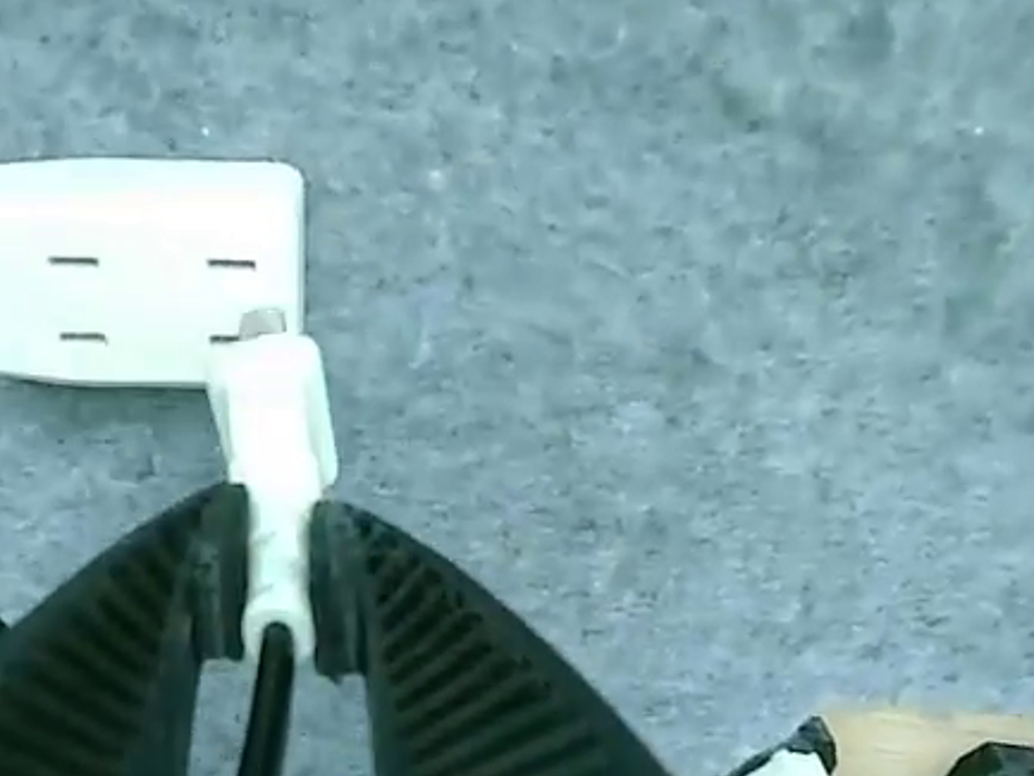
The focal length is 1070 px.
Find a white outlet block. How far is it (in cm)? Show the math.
Position in the image: (118, 266)
Edges: (104, 383), (109, 159)
Span in the image = sqrt((109 - 104)^2 + (383 - 159)^2) = 224 px
Physical span ≈ 3.2 cm
Depth = focal length * physical span / span in the image = 1070 * 3.2 / 224 = 15.3 cm
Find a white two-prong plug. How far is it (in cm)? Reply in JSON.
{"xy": [273, 416], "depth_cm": 14.0}
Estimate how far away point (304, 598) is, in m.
0.123
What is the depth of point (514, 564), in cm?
20.2
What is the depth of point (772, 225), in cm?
17.1
